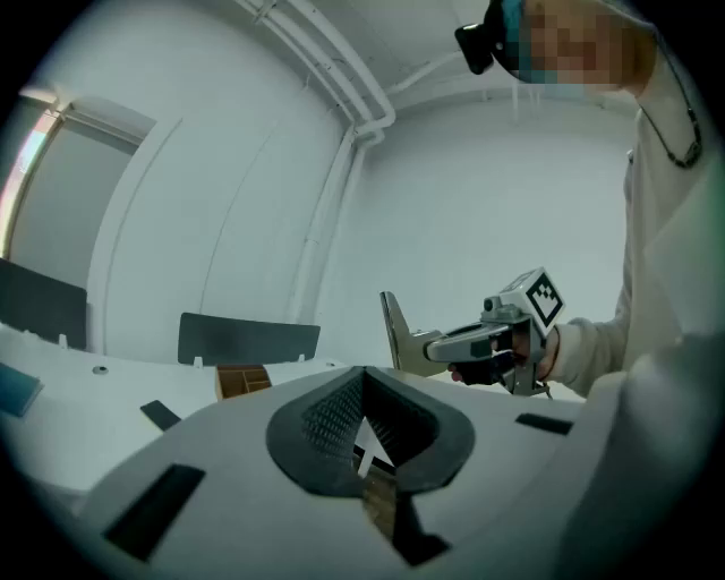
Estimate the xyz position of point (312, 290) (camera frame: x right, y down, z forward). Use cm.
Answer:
(-36.3, 2.6, 117.7)

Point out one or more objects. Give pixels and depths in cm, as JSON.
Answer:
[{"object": "container", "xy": [242, 380], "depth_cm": 51.8}]

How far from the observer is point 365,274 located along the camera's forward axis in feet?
4.258

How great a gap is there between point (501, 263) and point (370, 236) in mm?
946

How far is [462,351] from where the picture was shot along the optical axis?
18.4cm

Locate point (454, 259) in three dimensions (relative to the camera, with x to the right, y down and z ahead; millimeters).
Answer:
(585, -173, 1014)

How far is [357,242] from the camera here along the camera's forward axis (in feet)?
4.560

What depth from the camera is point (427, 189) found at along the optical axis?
3.916 ft

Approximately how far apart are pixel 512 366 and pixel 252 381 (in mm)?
793

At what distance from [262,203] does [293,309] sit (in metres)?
0.664

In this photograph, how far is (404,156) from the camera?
1364 mm

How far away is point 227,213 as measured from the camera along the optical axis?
2.295 feet

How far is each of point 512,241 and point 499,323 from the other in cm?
104.8

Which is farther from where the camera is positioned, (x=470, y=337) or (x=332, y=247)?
(x=332, y=247)

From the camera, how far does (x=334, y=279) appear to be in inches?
51.37

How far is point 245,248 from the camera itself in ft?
2.664

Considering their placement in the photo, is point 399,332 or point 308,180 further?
point 308,180
